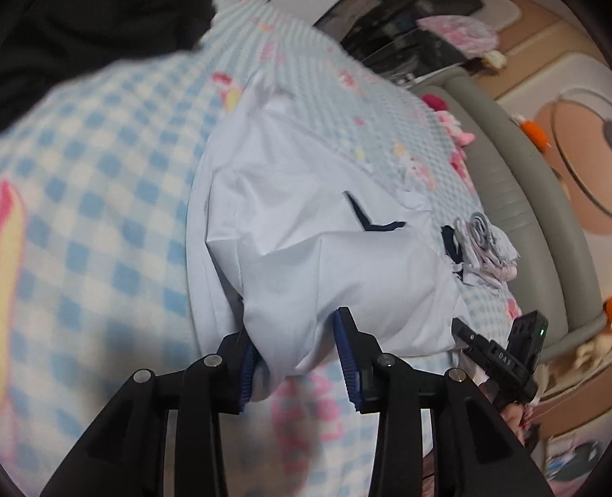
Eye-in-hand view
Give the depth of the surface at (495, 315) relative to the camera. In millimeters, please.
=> 402 millimeters
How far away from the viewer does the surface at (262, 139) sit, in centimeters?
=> 20.6 centimeters
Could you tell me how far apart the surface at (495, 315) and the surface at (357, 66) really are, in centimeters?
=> 110.6 centimeters
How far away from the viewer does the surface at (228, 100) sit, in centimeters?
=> 21.1 centimeters
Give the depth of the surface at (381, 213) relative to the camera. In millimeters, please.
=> 301 millimeters
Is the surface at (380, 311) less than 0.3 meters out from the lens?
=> yes
